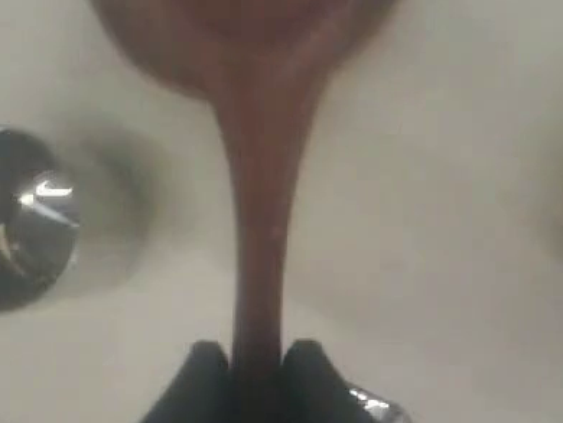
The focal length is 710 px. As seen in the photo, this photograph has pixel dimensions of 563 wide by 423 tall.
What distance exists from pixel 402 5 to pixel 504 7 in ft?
0.140

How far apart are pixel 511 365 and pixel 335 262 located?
86 mm

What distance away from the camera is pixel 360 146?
1.027 feet

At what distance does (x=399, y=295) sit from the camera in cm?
31.3

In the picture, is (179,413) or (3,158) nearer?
(179,413)

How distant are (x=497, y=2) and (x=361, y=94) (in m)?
0.068

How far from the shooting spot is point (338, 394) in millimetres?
96

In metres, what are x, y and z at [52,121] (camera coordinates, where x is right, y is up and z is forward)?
(-0.112, 0.044, 0.346)

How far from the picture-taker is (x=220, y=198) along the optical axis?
0.329m

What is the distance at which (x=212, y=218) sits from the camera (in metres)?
0.330

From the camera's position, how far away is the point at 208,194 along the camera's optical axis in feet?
1.084

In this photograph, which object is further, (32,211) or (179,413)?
(32,211)

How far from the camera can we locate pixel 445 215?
1.007ft

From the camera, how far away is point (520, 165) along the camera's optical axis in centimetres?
30.3

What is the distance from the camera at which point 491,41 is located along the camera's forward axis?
307 mm

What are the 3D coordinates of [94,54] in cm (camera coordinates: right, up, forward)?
(-9.1, 7.6, 34.5)

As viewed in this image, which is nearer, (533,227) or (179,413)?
(179,413)

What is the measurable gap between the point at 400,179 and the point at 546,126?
63mm

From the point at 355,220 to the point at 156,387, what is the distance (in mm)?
124

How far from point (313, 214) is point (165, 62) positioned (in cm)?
9.8

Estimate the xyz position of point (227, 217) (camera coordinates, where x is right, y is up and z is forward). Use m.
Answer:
(-0.025, -0.003, 0.328)
